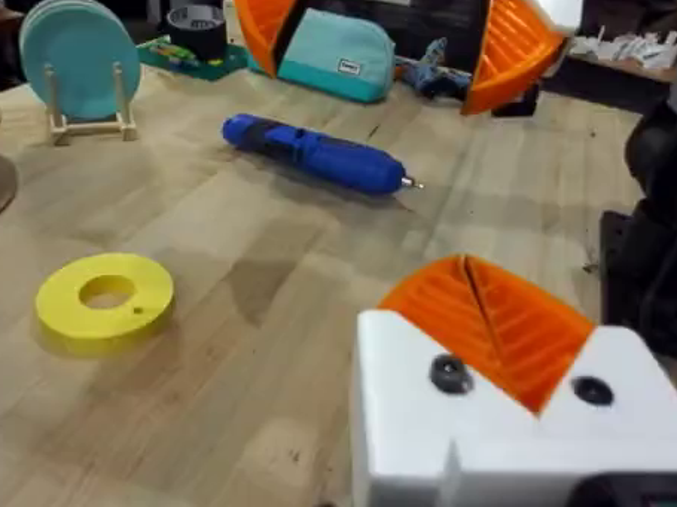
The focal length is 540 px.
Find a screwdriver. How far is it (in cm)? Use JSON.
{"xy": [338, 159], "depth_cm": 54.4}
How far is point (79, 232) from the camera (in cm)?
45.4
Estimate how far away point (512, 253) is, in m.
0.505
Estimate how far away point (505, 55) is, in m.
0.252
